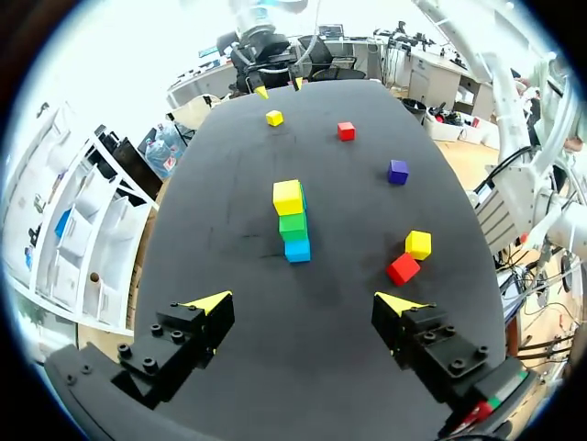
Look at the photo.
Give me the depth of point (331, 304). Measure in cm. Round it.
About 24 centimetres.
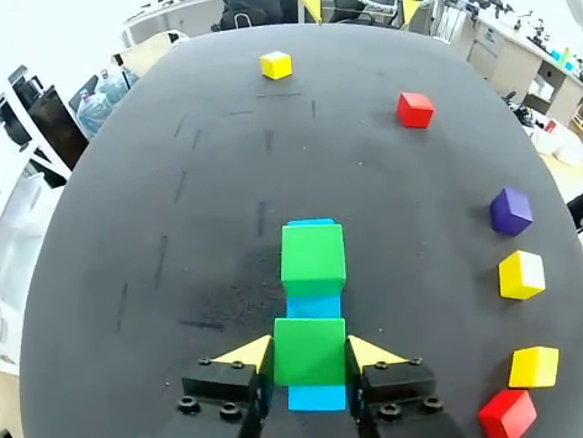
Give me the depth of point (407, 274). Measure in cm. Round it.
About 17 centimetres.
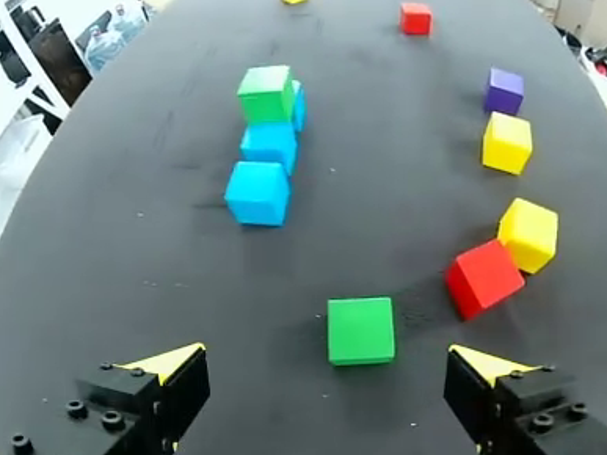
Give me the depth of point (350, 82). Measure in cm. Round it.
About 28 centimetres.
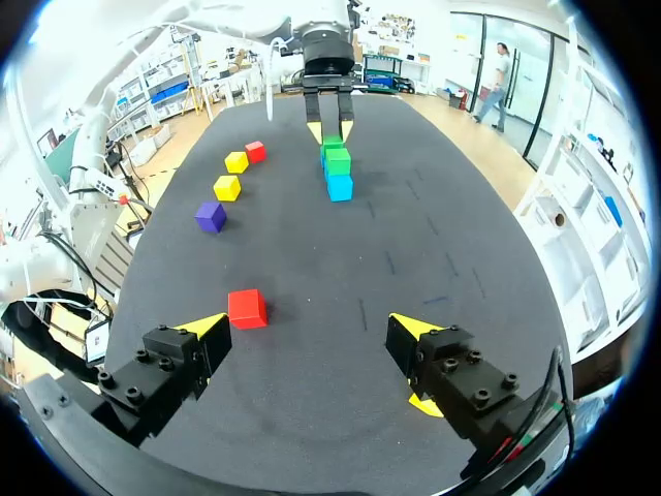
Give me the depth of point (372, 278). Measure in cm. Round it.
About 23 centimetres.
